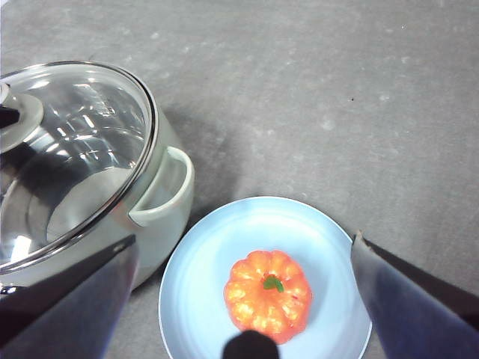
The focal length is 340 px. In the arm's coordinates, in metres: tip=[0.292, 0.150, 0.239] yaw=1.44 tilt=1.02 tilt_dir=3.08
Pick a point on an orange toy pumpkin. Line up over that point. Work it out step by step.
Orange toy pumpkin: pixel (267, 300)
Where the gripper would land: (268, 346)
Offset right in the picture ≈ 0.002 m
Offset up in the picture ≈ 0.029 m
Picture right, in the arm's axes = (cos(yaw), sin(yaw)) = (cos(1.44), sin(1.44)) = (0.130, 0.991)
Picture up, in the arm's axes = (-sin(yaw), cos(yaw)) = (-0.991, 0.130)
Move = offset right × picture right + offset up × picture up = 0.002 × (0.130, 0.991) + 0.029 × (-0.991, 0.130) = (-0.028, 0.006) m
New position = tip + move = (0.292, 0.150) + (-0.028, 0.006) = (0.264, 0.156) m
Length of the move = √((-0.028)² + 0.006²) = 0.029 m
Lined up before moving (within 0.02 m)? 0.029 ≥ 0.02, so no
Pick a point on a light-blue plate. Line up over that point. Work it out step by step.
Light-blue plate: pixel (203, 270)
Where the gripper would land: (268, 346)
Offset right in the picture ≈ -0.067 m
Offset up in the picture ≈ 0.079 m
Picture right, in the arm's axes = (cos(yaw), sin(yaw)) = (cos(1.44), sin(1.44)) = (0.130, 0.991)
Picture up, in the arm's axes = (-sin(yaw), cos(yaw)) = (-0.991, 0.130)
Move = offset right × picture right + offset up × picture up = -0.067 × (0.130, 0.991) + 0.079 × (-0.991, 0.130) = (-0.087, -0.056) m
New position = tip + move = (0.292, 0.150) + (-0.087, -0.056) = (0.205, 0.094) m
Length of the move = √((-0.087)² + (-0.056)²) = 0.103 m
Lined up before moving (within 0.02 m)? 0.103 ≥ 0.02, so no
